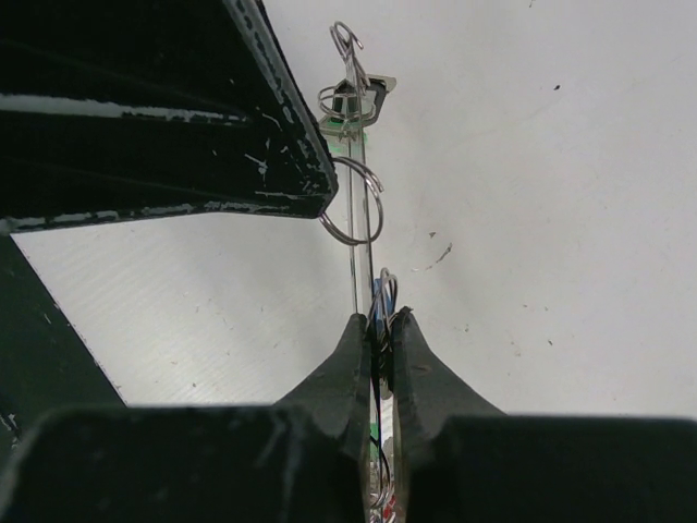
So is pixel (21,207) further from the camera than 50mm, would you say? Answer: Yes.
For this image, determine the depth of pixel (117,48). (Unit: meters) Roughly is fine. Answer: 0.07m.
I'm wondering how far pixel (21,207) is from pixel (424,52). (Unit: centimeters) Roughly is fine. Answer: 32cm.
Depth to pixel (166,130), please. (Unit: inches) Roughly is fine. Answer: 3in.
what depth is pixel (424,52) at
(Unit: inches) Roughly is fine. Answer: 14in.
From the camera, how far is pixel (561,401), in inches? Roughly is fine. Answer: 13in.
